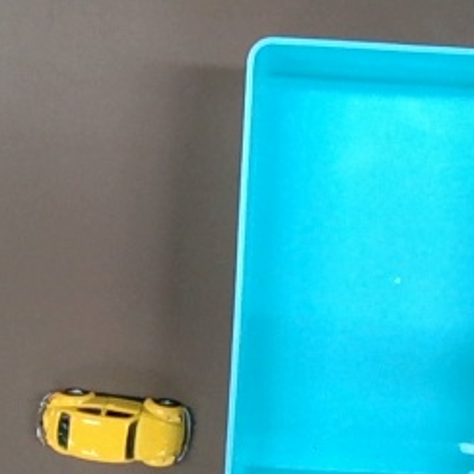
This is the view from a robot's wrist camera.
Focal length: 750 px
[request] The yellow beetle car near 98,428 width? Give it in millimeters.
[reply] Approximately 47 millimeters
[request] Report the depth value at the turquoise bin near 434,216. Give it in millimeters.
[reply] Approximately 561 millimeters
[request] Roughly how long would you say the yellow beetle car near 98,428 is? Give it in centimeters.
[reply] Approximately 11 centimeters
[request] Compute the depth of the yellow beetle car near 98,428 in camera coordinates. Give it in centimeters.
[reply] Approximately 54 centimeters
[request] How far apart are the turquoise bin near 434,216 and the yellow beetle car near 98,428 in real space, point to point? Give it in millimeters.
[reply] Approximately 292 millimeters
